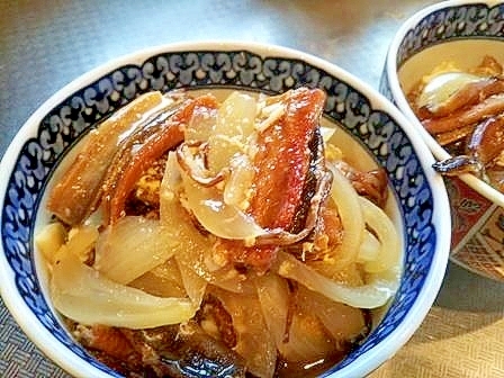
Q1. How broad is the translucent onion slice located at [109, 298]?
A1. About 1.4 cm.

